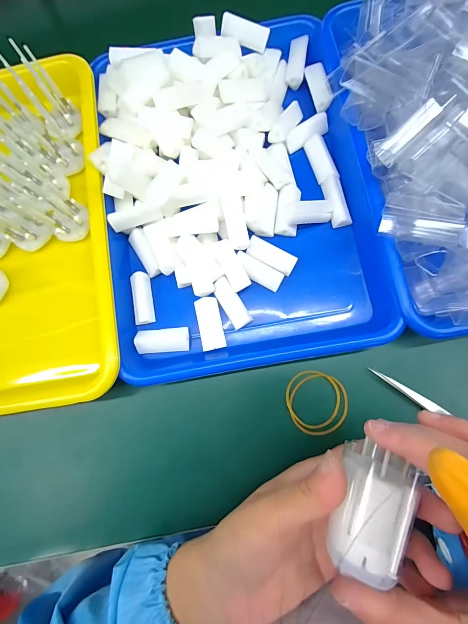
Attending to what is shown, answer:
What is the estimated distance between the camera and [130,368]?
0.802 feet

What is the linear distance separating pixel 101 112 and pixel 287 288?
0.826 ft

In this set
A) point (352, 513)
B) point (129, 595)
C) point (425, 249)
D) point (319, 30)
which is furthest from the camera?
point (319, 30)

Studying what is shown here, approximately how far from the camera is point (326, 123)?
0.959 feet

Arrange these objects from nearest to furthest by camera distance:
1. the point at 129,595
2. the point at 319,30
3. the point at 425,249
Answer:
1. the point at 129,595
2. the point at 425,249
3. the point at 319,30

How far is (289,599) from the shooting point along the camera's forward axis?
17.7 centimetres

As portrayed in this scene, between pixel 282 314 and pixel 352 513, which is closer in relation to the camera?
pixel 352 513

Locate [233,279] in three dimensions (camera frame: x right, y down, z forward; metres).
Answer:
(-0.001, -0.028, 0.262)

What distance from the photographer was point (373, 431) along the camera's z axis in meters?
0.156

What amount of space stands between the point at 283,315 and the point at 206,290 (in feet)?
0.238

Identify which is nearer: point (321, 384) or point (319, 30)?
point (321, 384)

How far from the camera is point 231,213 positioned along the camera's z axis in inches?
10.03

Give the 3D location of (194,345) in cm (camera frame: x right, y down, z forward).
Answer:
(-3.5, 3.0, 26.4)

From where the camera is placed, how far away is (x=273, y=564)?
0.163 m

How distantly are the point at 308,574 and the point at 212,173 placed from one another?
1.023ft

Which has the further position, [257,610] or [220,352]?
[220,352]

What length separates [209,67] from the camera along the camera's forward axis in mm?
277

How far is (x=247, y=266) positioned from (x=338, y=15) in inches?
10.53

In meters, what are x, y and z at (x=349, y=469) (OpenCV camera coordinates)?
(0.066, 0.091, 0.171)

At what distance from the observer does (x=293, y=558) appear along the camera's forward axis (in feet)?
0.601

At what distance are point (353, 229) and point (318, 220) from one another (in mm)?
34

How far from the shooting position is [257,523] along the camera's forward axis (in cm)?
16.4

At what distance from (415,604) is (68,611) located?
25.8 cm
